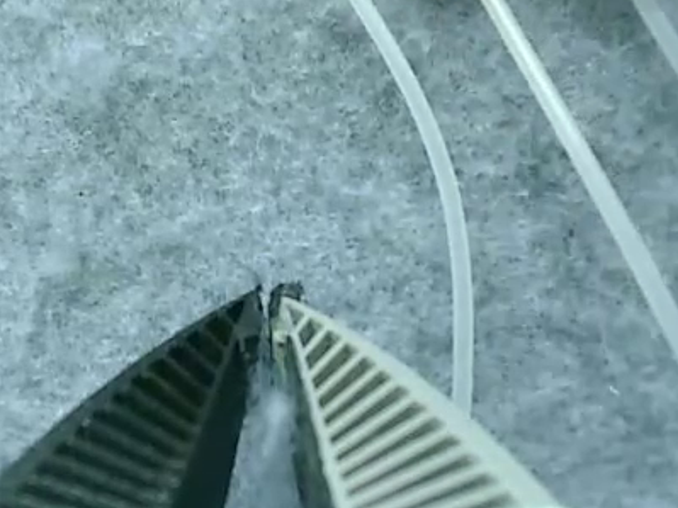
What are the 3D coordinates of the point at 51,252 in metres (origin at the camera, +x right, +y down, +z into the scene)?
(-0.054, 0.000, 0.142)

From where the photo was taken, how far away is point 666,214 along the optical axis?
0.130 m

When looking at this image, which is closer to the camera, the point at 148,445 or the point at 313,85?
the point at 148,445

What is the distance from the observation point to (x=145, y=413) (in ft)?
0.330

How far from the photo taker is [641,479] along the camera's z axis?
0.132 m

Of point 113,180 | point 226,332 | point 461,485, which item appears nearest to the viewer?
point 461,485

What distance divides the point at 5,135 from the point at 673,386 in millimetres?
127

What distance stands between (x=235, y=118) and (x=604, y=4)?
0.217 ft

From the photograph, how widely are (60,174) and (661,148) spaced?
10.7 centimetres

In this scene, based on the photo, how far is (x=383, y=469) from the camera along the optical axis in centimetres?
9.1

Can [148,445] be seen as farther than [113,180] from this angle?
No

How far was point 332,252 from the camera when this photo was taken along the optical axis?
0.448 feet

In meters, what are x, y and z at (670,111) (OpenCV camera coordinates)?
(0.054, -0.024, 0.130)

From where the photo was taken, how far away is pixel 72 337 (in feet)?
0.466

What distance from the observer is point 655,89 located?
130 millimetres

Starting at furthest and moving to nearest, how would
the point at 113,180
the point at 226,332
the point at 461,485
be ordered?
the point at 113,180 > the point at 226,332 > the point at 461,485

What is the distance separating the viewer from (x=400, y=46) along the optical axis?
0.135m

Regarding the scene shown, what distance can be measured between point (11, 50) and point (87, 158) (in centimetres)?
2.7

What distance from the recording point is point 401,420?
0.098 metres

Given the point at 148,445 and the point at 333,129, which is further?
the point at 333,129

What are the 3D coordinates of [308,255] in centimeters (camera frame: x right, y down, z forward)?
(-0.5, 0.0, 13.7)

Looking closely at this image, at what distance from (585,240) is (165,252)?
7.3cm
